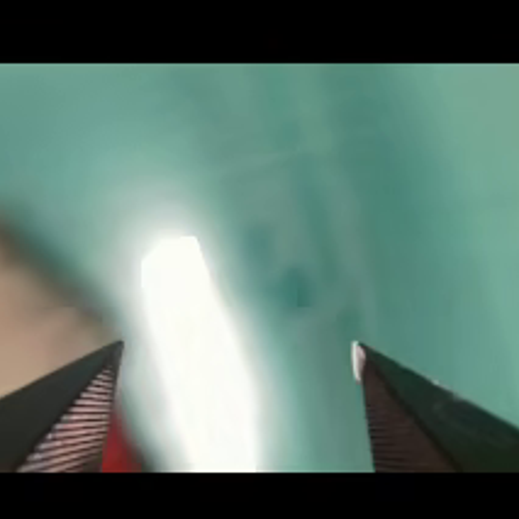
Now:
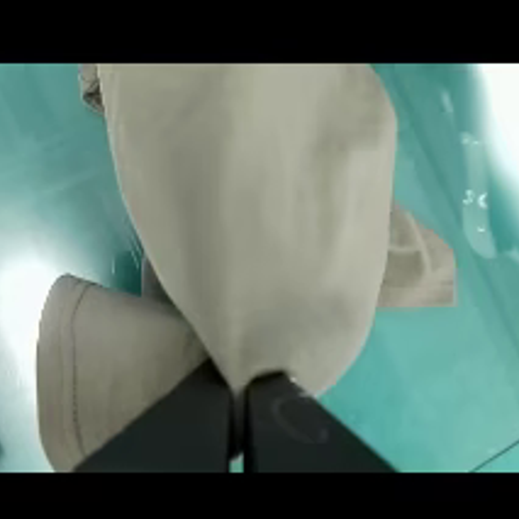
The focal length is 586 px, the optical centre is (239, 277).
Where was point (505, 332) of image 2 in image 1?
out of view
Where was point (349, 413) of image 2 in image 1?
out of view
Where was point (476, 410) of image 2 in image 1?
out of view
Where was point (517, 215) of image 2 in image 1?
out of view
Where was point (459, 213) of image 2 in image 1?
out of view
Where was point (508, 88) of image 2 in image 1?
out of view
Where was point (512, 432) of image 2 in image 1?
out of view
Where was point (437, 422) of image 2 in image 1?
out of view
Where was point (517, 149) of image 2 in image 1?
out of view
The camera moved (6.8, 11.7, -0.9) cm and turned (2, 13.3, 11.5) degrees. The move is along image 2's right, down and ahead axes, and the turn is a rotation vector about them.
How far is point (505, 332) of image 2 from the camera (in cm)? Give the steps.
Same point in image 1: out of view, so can't triangulate
Depth by eye ~ 50.7 cm
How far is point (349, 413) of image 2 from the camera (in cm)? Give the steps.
Same point in image 1: out of view, so can't triangulate
Depth by eye ~ 47.9 cm
